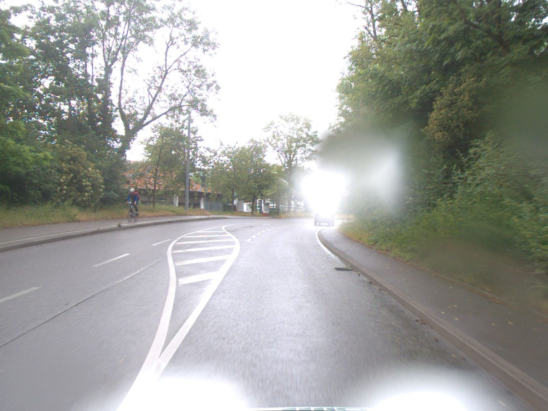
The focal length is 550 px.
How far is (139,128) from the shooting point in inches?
1595

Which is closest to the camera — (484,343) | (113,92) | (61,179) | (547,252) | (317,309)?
(484,343)

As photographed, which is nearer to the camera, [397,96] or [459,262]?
[459,262]

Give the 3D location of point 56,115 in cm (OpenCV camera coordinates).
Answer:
(-1559, -614, 4034)

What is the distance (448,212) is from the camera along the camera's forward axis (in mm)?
12040

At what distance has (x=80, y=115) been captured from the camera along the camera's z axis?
40.7 m

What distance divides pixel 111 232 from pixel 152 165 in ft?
73.8

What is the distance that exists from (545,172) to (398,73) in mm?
10175

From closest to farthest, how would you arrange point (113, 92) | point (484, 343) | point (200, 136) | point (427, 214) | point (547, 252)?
point (484, 343) → point (547, 252) → point (427, 214) → point (113, 92) → point (200, 136)

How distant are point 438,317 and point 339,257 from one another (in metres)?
9.64

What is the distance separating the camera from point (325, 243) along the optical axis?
22.9 m

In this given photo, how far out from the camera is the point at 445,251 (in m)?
11.3

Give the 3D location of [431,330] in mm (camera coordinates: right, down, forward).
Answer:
(1962, 1487, 6831)

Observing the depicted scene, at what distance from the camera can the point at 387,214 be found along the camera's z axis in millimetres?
20182

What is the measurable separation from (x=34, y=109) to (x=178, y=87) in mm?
12341

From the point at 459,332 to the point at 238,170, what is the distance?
192ft

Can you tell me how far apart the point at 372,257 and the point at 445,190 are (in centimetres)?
285

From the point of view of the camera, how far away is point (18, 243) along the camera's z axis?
52.9ft

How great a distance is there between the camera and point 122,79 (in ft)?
134

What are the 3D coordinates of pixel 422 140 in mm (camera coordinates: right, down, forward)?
(4441, -1853, 16371)

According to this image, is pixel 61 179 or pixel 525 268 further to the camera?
pixel 61 179

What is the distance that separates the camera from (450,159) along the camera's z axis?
53.3ft

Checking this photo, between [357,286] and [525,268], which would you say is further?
[357,286]
